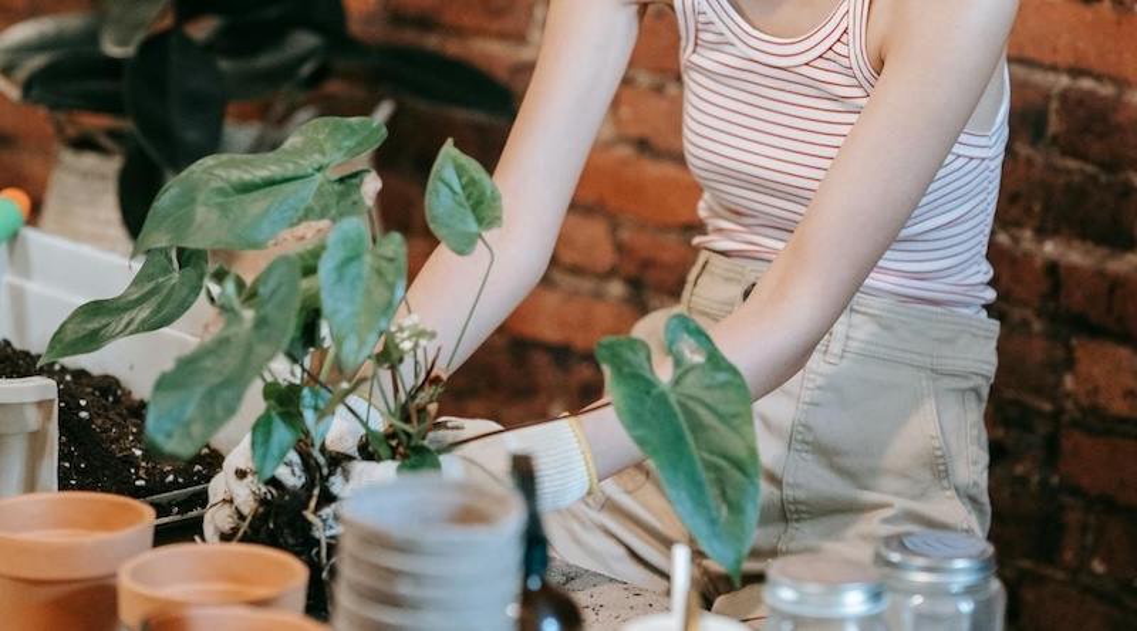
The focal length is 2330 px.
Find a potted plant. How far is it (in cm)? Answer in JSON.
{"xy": [360, 329], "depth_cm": 162.8}
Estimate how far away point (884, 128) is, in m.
2.011
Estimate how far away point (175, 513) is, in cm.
193.5
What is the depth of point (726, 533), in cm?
162.0
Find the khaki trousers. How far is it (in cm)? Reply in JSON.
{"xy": [819, 444], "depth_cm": 219.0}
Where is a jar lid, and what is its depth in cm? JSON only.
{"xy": [825, 587], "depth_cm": 155.8}
